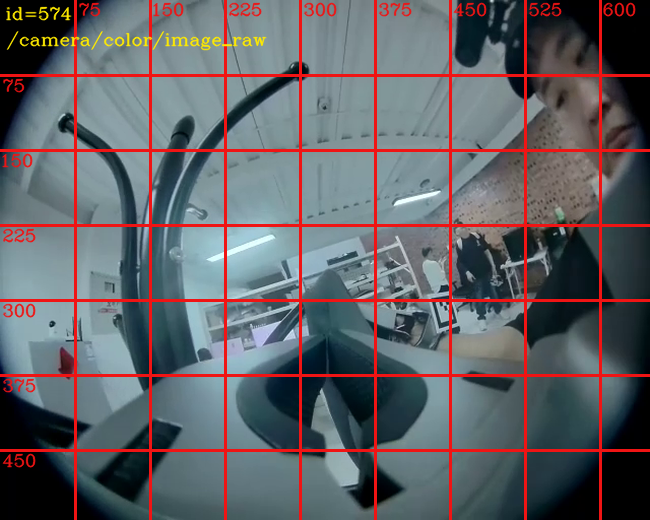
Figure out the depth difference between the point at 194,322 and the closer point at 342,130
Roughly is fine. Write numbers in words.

sixty-three centimetres

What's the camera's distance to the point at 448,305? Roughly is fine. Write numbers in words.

twenty-one centimetres

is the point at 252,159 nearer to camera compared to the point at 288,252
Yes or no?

yes

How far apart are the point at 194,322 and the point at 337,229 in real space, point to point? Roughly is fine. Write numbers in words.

three hundred twenty-one centimetres

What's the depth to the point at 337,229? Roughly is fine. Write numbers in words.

three hundred twenty-two centimetres

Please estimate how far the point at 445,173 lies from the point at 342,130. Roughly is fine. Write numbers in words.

two hundred sixty-nine centimetres

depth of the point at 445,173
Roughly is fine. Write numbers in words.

two hundred fifty centimetres

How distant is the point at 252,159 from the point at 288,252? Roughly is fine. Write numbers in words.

two hundred three centimetres

